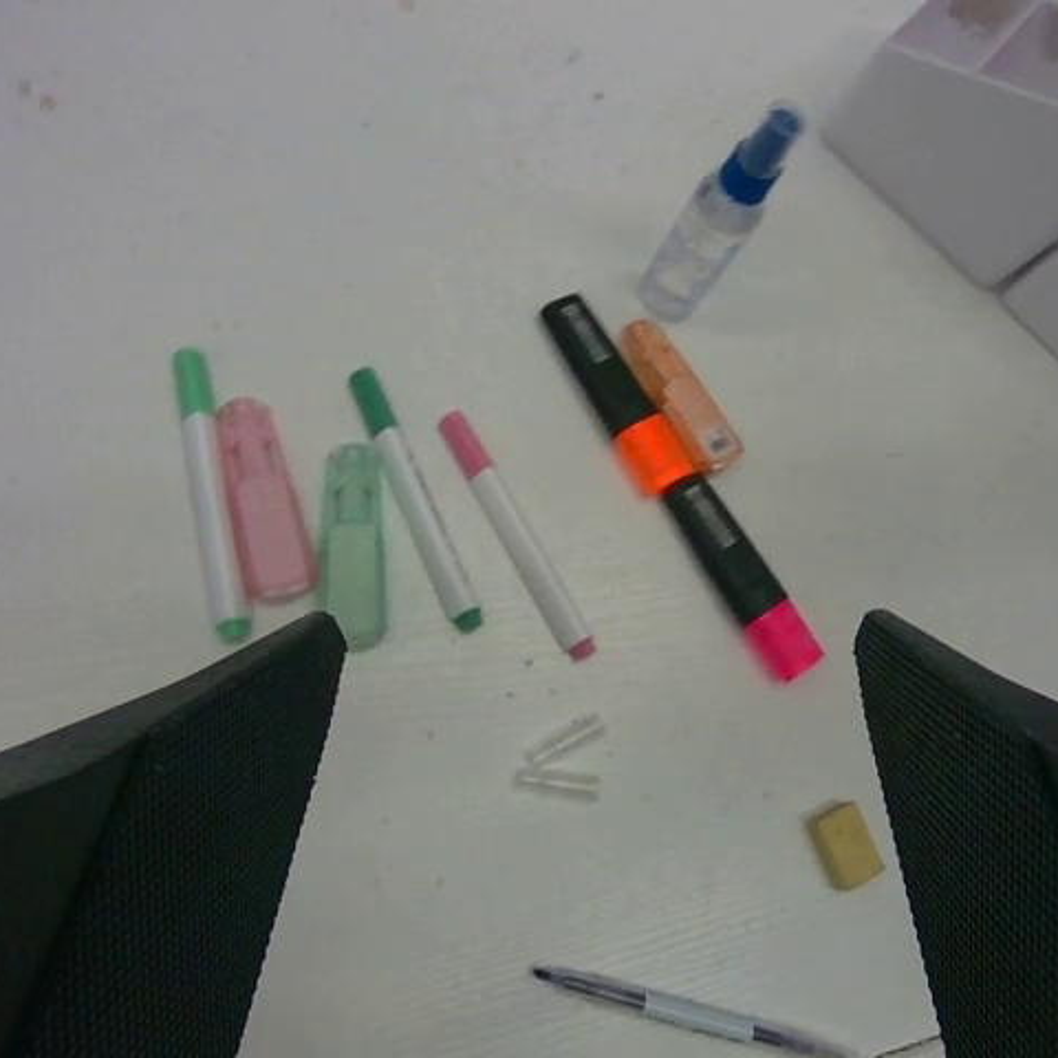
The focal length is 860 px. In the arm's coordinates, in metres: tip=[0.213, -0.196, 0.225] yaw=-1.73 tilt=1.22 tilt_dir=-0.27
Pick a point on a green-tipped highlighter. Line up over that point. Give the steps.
Green-tipped highlighter: pixel (408, 486)
Spot straight below the gripper: (448, 780)
Gap right in the image: about -0.027 m
Gap up in the image: about 0.119 m
Image right, in the arm's axes = (cos(yaw), sin(yaw)) = (cos(-1.73), sin(-1.73)) = (-0.159, -0.987)
Image up, in the arm's axes = (-sin(yaw), cos(yaw)) = (0.987, -0.159)
Move = gap right * image right + gap up * image up = -0.027 * (-0.159, -0.987) + 0.119 * (0.987, -0.159) = (0.122, 0.008) m
New position = tip + move = (0.213, -0.196) + (0.122, 0.008) = (0.335, -0.188) m
Distance to move = sqrt(0.122^2 + 0.008^2) = 0.122 m
Already lined up (within 0.02 m)? 0.122 >= 0.02, so no
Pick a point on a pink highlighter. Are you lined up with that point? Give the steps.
Pink highlighter: pixel (276, 556)
Spot straight below the gripper: (448, 780)
Gap right in the image: about -0.075 m
Gap up in the image: about 0.081 m
Image right, in the arm's axes = (cos(yaw), sin(yaw)) = (cos(-1.73), sin(-1.73)) = (-0.159, -0.987)
Image up, in the arm's axes = (-sin(yaw), cos(yaw)) = (0.987, -0.159)
Move = gap right * image right + gap up * image up = -0.075 * (-0.159, -0.987) + 0.081 * (0.987, -0.159) = (0.092, 0.061) m
New position = tip + move = (0.213, -0.196) + (0.092, 0.061) = (0.305, -0.135) m
Distance to move = sqrt(0.092^2 + 0.061^2) = 0.110 m
Lined up (within 0.02 m)? 0.110 >= 0.02, so no
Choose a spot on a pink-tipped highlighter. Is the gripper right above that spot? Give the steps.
Pink-tipped highlighter: pixel (525, 552)
Spot straight below the gripper: (448, 780)
Gap right in the image: about 0.025 m
Gap up in the image: about 0.095 m
Image right, in the arm's axes = (cos(yaw), sin(yaw)) = (cos(-1.73), sin(-1.73)) = (-0.159, -0.987)
Image up, in the arm's axes = (-sin(yaw), cos(yaw)) = (0.987, -0.159)
Move = gap right * image right + gap up * image up = 0.025 * (-0.159, -0.987) + 0.095 * (0.987, -0.159) = (0.090, -0.040) m
New position = tip + move = (0.213, -0.196) + (0.090, -0.040) = (0.303, -0.236) m
Distance to move = sqrt(0.090^2 + (-0.040)^2) = 0.098 m
Lined up (within 0.02 m)? 0.098 >= 0.02, so no
